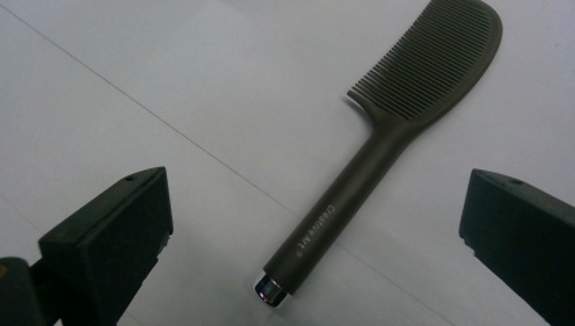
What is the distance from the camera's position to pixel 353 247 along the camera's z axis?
0.506ft

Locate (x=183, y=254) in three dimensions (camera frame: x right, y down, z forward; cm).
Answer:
(-5.6, 5.0, 15.9)

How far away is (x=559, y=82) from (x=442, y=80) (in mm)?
69

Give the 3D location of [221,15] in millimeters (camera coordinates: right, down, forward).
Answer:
(-44, -99, 198)

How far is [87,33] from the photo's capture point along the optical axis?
20.2 cm

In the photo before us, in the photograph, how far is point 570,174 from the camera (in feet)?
0.513

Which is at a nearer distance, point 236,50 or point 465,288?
point 465,288

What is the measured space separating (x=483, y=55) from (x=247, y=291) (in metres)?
0.189

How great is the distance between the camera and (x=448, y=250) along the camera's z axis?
0.151 m

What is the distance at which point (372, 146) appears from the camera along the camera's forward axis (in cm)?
15.4

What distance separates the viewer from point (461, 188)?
15.8cm

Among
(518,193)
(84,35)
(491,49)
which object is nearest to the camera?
(518,193)

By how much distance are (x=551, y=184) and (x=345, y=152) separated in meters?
0.110

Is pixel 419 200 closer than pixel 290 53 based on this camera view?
Yes

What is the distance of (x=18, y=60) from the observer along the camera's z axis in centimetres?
19.9

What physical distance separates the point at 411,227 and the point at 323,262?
5.0 cm

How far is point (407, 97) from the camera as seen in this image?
0.543 feet
